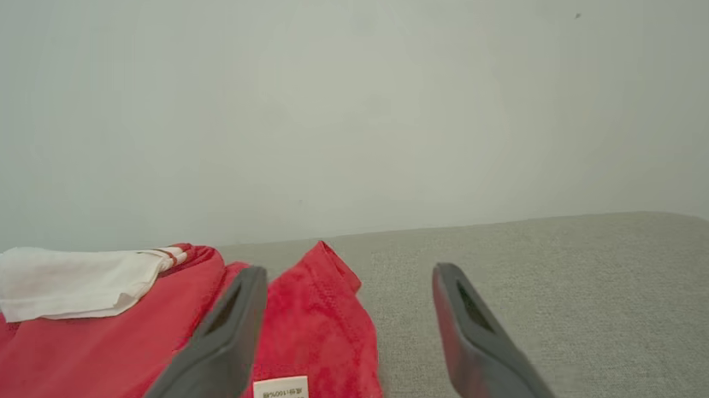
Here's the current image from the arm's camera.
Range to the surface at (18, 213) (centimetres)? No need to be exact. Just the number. 70
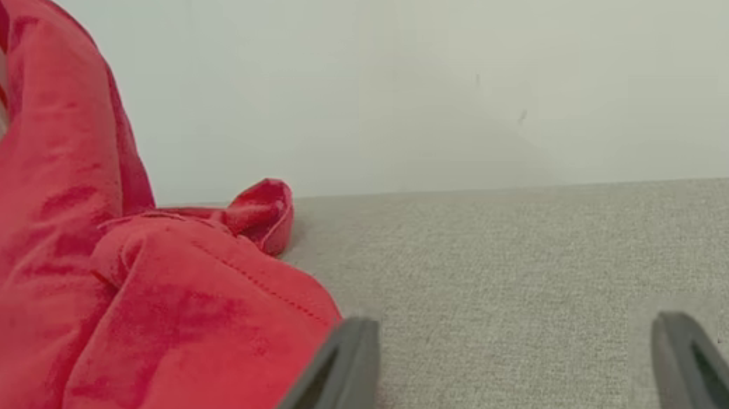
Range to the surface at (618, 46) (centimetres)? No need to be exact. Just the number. 53
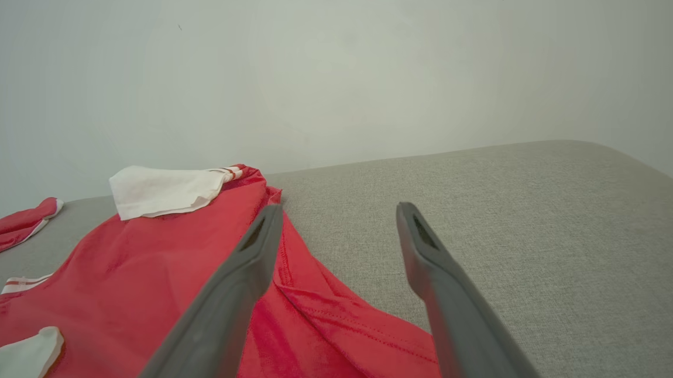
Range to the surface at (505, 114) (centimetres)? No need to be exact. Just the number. 54
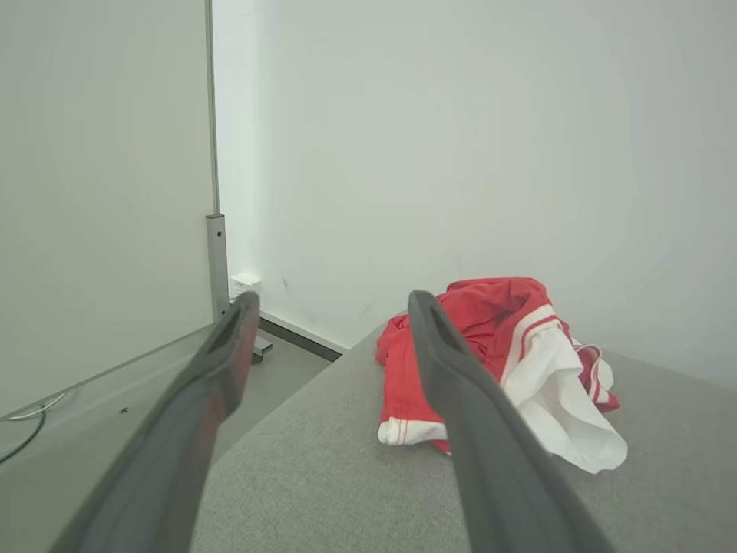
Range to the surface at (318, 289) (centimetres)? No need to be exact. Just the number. 94
